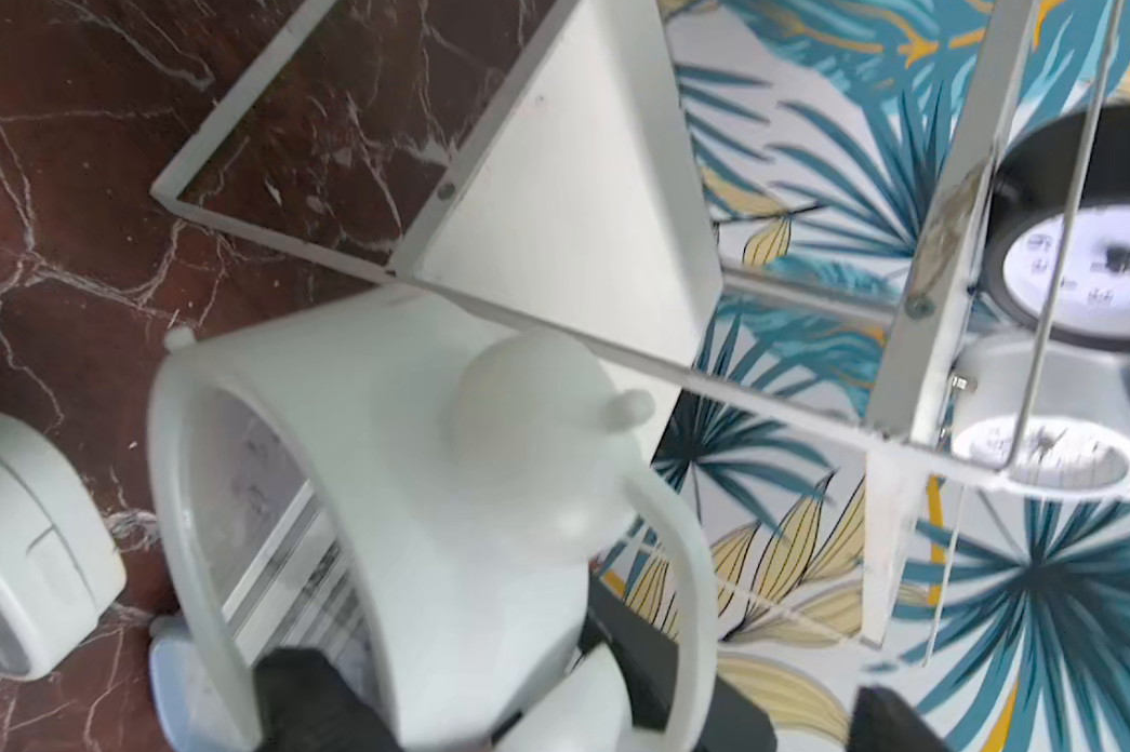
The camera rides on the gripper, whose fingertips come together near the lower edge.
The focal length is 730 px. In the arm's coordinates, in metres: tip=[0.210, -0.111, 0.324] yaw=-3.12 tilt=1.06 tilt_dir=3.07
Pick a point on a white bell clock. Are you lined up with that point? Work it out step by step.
White bell clock: pixel (437, 472)
Where the gripper would land if it went straight down: (430, 625)
Error right in the picture ≈ 0.013 m
Error up in the picture ≈ 0.014 m
Picture right, in the arm's axes = (cos(yaw), sin(yaw)) = (cos(-3.12), sin(-3.12)) = (-1.000, -0.022)
Picture up, in the arm's axes = (-sin(yaw), cos(yaw)) = (0.022, -1.000)
Move = error right × picture right + error up × picture up = 0.013 × (-1.000, -0.022) + 0.014 × (0.022, -1.000) = (-0.013, -0.014) m
Target = tip + move = (0.210, -0.111) + (-0.013, -0.014) = (0.197, -0.125) m
Distance to move = √((-0.013)² + (-0.014)²) = 0.019 m
Lined up (within 0.02 m)? 0.019 < 0.02, so yes
